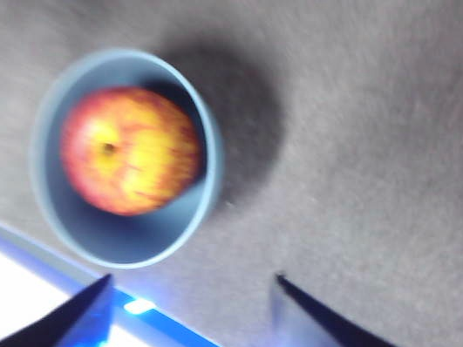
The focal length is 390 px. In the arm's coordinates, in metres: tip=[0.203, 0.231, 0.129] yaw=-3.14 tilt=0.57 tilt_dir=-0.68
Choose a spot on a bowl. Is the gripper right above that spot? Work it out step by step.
Bowl: pixel (84, 227)
Where the gripper would land: (279, 246)
Offset right in the image ≈ -0.111 m
Offset up in the image ≈ 0.009 m
Image right, in the arm's axes = (cos(yaw), sin(yaw)) = (cos(-3.14), sin(-3.14)) = (-1.000, -0.002)
Image up, in the arm's axes = (-sin(yaw), cos(yaw)) = (0.002, -1.000)
Move = offset right · image right + offset up · image up = -0.111 · (-1.000, -0.002) + 0.009 · (0.002, -1.000) = (0.111, -0.009) m
New position = tip + move = (0.203, 0.231) + (0.111, -0.009) = (0.314, 0.222) m
Distance to move = √(0.111² + (-0.009)²) = 0.111 m
Lined up (within 0.02 m)? 0.111 ≥ 0.02, so no
